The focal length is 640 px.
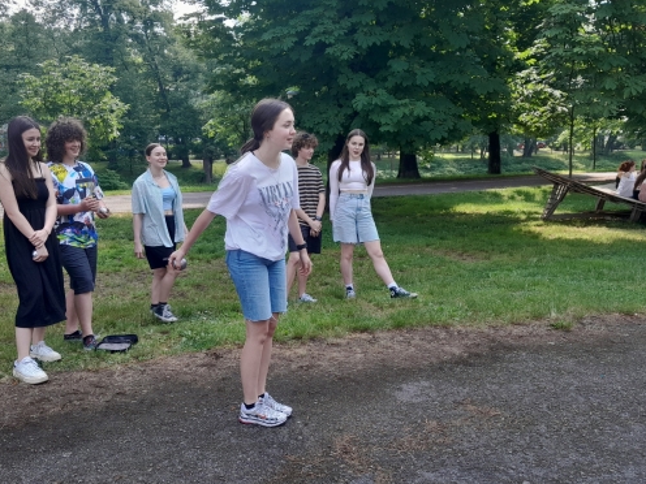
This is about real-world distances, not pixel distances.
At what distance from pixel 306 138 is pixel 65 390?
343 centimetres

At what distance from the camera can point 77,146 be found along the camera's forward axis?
503 cm

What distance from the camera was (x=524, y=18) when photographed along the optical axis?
18380 mm

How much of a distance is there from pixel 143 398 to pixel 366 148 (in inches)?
152

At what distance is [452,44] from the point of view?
11544 mm

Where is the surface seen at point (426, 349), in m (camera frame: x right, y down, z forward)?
(0.84, 0.88, 5.24)

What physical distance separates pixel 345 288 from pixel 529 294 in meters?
1.96

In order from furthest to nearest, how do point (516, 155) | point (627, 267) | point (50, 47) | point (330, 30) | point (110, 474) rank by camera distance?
point (516, 155) > point (50, 47) > point (330, 30) > point (627, 267) > point (110, 474)

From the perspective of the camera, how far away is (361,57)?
1238 centimetres

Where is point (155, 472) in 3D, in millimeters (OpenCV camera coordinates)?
(-843, 1164, 3162)

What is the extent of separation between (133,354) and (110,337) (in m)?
0.43

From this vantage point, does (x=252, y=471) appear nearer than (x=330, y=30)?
Yes

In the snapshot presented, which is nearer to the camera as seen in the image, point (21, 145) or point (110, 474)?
point (110, 474)

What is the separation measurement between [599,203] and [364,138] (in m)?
9.43

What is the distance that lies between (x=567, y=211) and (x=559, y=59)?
15.6ft

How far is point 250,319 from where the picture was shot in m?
3.60

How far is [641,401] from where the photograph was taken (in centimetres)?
420

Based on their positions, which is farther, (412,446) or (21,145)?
(21,145)

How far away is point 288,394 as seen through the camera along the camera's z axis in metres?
4.25

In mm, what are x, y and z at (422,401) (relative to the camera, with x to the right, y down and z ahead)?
(643, 1033, 4146)

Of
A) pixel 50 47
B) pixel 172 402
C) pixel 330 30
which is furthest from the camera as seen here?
pixel 50 47

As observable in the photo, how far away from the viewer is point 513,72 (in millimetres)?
17719

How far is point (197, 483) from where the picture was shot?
3.06 meters
